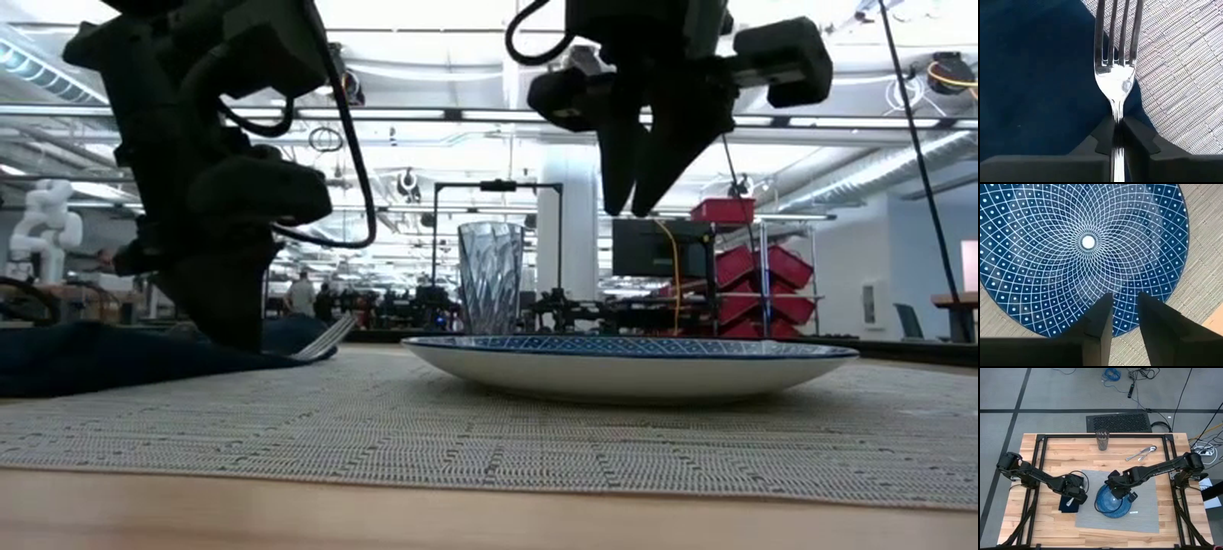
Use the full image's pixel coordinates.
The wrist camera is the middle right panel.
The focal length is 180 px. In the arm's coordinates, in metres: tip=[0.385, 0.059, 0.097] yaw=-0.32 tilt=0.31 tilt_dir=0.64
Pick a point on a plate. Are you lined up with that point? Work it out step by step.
Plate: at (1079, 240)
Going straight down, the gripper lands at: (1101, 276)
Error right in the image ≈ -0.025 m
Error up in the image ≈ 0.039 m
Image right, in the arm's axes = (cos(yaw), sin(yaw)) = (cos(-0.32), sin(-0.32)) = (0.949, -0.315)
Image up, in the arm's axes = (-sin(yaw), cos(yaw)) = (0.315, 0.949)
Move = error right × image right + error up × image up = -0.025 × (0.949, -0.315) + 0.039 × (0.315, 0.949) = (-0.011, 0.045) m
New position = tip + move = (0.385, 0.059) + (-0.011, 0.045) = (0.374, 0.104) m
Distance to move = √((-0.011)² + 0.045²) = 0.046 m
Lined up (within 0.02 m)? 0.046 ≥ 0.02, so no
